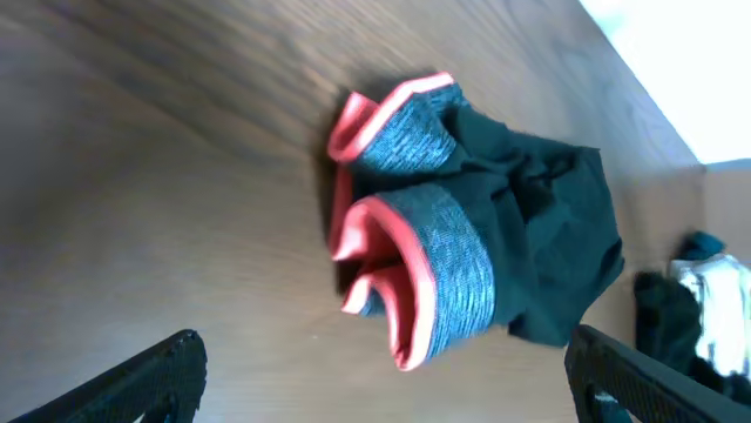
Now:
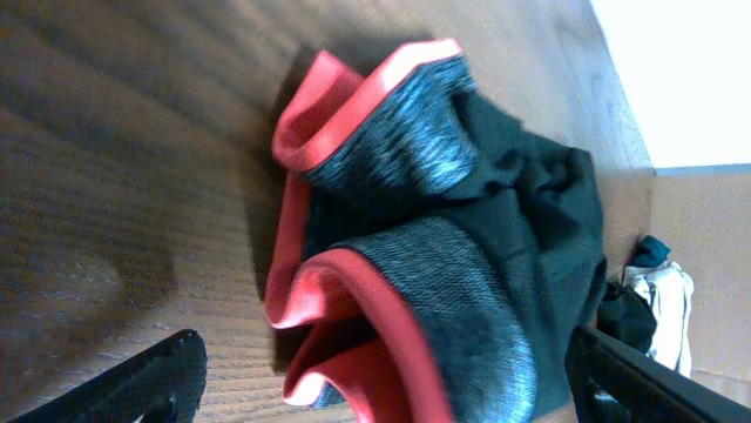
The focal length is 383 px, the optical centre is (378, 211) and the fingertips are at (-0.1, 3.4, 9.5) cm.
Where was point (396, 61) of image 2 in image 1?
[398, 93]
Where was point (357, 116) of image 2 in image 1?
[374, 128]
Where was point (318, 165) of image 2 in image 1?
[355, 157]
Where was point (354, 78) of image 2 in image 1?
[375, 105]
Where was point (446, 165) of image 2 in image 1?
[434, 152]
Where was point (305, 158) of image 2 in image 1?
[347, 155]
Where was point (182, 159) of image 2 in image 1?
[277, 162]
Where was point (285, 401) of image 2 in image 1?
[344, 309]
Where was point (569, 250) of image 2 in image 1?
[549, 216]
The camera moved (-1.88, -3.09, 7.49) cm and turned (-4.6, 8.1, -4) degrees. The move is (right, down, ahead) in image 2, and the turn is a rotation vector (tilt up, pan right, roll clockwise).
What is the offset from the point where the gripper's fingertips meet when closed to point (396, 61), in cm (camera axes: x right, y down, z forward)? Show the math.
Match in image 1: (398, 93)
Lens distortion: small
With the camera's turn undone = (398, 93) rotated by (4.6, -8.1, 4) degrees = (353, 58)
Shift in x = 353 - 396 = -43 px
Pixels from centre = 353 - 378 = -25 px
Depth = (focal length * move right - pixels from centre * move ahead) / shift = (383 * (-1.88) - (-25) * 7.49) / (-43) = (-720.04 - (-187.25)) / (-43) = -532.79 / (-43) = 12.4 cm
Right of the camera = (x - centre x) * depth / focal length = (396 - 378) * 12.4 / 383 = 0.6 cm
Down from the camera = (y - centre y) * depth / focal length = (61 - 211) * 12.4 / 383 = -4.9 cm
From the fingertips = (right, down, depth) - fingertips = (0.6, -4.9, 12.4) - (-0.1, 3.4, 9.5) = (0.7, -8.3, 2.9) cm
Would closing now pinch that exact spot? no
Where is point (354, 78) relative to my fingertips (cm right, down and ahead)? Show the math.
Match in image 1: (375, 105)
Lens distortion: small
With the camera's turn undone = (375, 105) rotated by (4.6, -8.1, 4) degrees = (328, 68)
Shift in x = 328 - 354 = -26 px
Pixels from centre = 328 - 378 = -50 px
Depth = (focal length * move right - pixels from centre * move ahead) / shift = (383 * (-1.88) - (-50) * 7.49) / (-26) = (-720.04 - (-374.5)) / (-26) = -345.54 / (-26) = 13.3 cm
Right of the camera = (x - centre x) * depth / focal length = (354 - 378) * 13.3 / 383 = -0.8 cm
Down from the camera = (y - centre y) * depth / focal length = (78 - 211) * 13.3 / 383 = -4.6 cm
From the fingertips = (right, down, depth) - fingertips = (-0.8, -4.6, 13.3) - (-0.1, 3.4, 9.5) = (-0.7, -8.0, 3.8) cm
Would closing now pinch that exact spot? no
